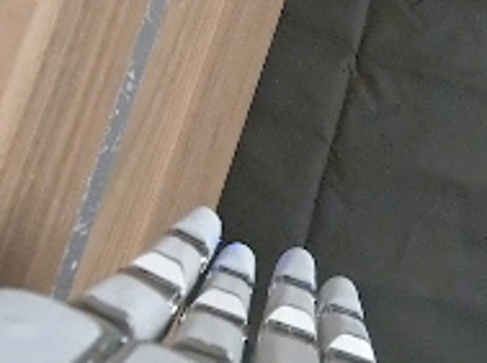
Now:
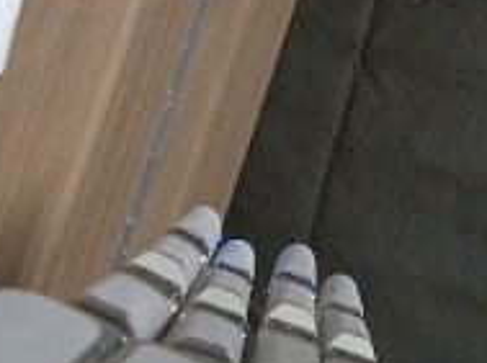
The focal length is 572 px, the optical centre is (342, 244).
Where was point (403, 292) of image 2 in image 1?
[405, 313]
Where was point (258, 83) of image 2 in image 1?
[243, 83]
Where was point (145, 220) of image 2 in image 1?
[103, 226]
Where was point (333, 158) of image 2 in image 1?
[327, 167]
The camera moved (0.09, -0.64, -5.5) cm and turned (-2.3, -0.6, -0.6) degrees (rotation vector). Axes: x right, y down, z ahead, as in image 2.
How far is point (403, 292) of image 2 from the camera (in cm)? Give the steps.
In image 1: (405, 313)
Lens distortion: small, but non-square pixels can throw off triangulation
Estimated depth ≈ 59.9 cm
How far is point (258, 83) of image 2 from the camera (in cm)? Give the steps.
In image 1: (243, 83)
Lens distortion: small, but non-square pixels can throw off triangulation
Estimated depth ≈ 52.3 cm
